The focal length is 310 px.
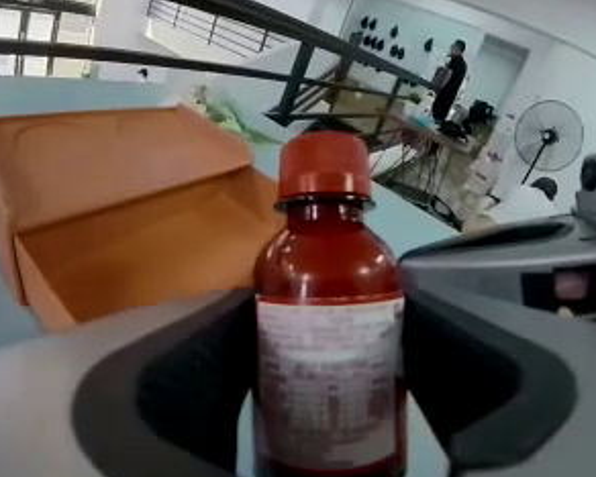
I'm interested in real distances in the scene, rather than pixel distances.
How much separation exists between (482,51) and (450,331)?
5.82 m

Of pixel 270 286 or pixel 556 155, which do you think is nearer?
pixel 270 286

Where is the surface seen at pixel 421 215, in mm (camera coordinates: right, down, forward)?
(232, -37, 559)

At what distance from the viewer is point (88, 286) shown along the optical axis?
211mm

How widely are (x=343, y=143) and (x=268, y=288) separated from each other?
48 millimetres

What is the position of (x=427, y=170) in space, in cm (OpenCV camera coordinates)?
(130.5, -64.2, 288.6)

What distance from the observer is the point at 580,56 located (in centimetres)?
226.3

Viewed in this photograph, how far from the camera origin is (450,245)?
155 mm

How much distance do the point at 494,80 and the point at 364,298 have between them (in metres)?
5.82

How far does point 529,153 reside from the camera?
2.89 metres

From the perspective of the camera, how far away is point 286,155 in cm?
9.2

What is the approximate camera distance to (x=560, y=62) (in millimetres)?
2429

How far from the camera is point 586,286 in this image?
0.318 feet

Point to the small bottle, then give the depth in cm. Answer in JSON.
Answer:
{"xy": [331, 335], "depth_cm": 8.0}

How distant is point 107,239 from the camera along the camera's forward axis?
0.768ft

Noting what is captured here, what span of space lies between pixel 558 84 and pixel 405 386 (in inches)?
165.07

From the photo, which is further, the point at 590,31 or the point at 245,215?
the point at 590,31

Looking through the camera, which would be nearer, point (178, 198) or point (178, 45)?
point (178, 198)
